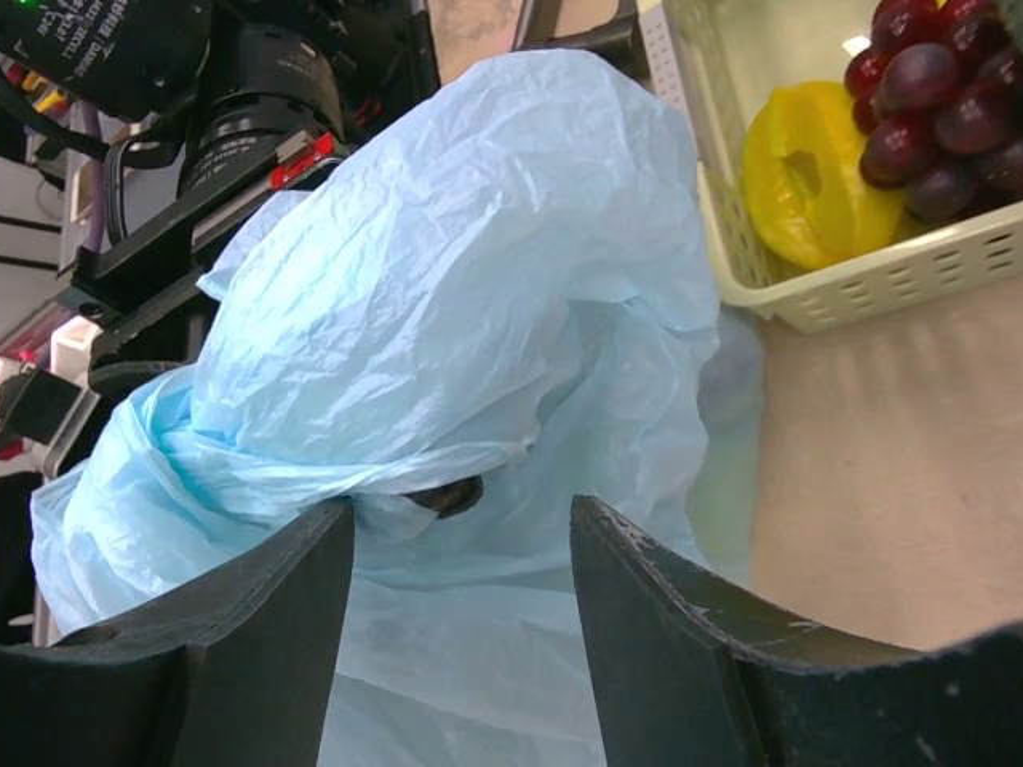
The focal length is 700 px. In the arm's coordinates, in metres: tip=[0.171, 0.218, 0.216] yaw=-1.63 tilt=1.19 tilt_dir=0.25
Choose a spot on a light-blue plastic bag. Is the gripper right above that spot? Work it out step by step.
Light-blue plastic bag: pixel (465, 331)
Where the gripper would land: (457, 515)
Offset right in the picture: about 0.015 m
Offset up in the picture: about 0.033 m
Picture right, in the arm's axes = (cos(yaw), sin(yaw)) = (cos(-1.63), sin(-1.63)) = (-0.059, -0.998)
Picture up, in the arm's axes = (-sin(yaw), cos(yaw)) = (0.998, -0.059)
Move = offset right * picture right + offset up * picture up = 0.015 * (-0.059, -0.998) + 0.033 * (0.998, -0.059) = (0.032, -0.017) m
Target = tip + move = (0.171, 0.218) + (0.032, -0.017) = (0.203, 0.201) m
Distance to move = sqrt(0.032^2 + (-0.017)^2) = 0.036 m
Lined up (within 0.02 m)? 0.036 >= 0.02, so no
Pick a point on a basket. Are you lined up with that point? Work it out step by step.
Basket: pixel (729, 47)
Where the gripper would land: (457, 515)
Offset right in the picture: about 0.023 m
Offset up in the picture: about 0.252 m
Picture right, in the arm's axes = (cos(yaw), sin(yaw)) = (cos(-1.63), sin(-1.63)) = (-0.059, -0.998)
Picture up, in the arm's axes = (-sin(yaw), cos(yaw)) = (0.998, -0.059)
Move = offset right * picture right + offset up * picture up = 0.023 * (-0.059, -0.998) + 0.252 * (0.998, -0.059) = (0.250, -0.038) m
Target = tip + move = (0.171, 0.218) + (0.250, -0.038) = (0.421, 0.180) m
Distance to move = sqrt(0.250^2 + (-0.038)^2) = 0.253 m
Lined up (within 0.02 m)? 0.253 >= 0.02, so no
